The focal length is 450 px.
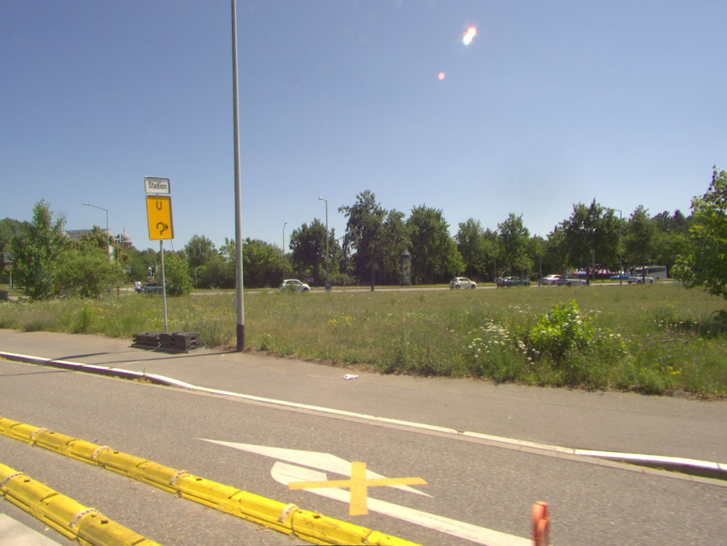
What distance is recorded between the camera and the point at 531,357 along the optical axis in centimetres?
718

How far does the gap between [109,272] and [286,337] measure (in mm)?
25263

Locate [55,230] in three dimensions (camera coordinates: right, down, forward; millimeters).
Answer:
(-19052, -2530, 26473)

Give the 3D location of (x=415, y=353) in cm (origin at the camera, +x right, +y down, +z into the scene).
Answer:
(89, 133, 770)

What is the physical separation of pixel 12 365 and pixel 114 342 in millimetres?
2194

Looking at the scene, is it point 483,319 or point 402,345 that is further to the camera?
point 483,319

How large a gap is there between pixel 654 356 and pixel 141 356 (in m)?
8.65

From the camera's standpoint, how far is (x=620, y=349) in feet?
22.1

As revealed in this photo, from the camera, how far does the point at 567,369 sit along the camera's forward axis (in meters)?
6.50

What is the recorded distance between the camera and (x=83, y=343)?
32.8 feet

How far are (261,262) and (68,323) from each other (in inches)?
2285

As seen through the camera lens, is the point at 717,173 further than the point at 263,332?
Yes

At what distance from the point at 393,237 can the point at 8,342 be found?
39.9 metres

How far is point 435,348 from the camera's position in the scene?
748 cm

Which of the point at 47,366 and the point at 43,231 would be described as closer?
the point at 47,366

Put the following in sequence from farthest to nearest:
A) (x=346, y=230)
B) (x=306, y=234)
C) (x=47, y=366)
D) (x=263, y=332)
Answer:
(x=306, y=234) > (x=346, y=230) > (x=263, y=332) > (x=47, y=366)

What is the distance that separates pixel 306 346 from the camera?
28.7 ft

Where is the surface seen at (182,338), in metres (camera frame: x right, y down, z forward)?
(-3.72, 1.30, 8.93)

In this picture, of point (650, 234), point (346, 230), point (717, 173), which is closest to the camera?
point (717, 173)

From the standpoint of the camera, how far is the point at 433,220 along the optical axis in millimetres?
76166

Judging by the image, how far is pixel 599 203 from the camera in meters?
56.9

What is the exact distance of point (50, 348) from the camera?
9472 mm

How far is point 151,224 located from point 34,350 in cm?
371
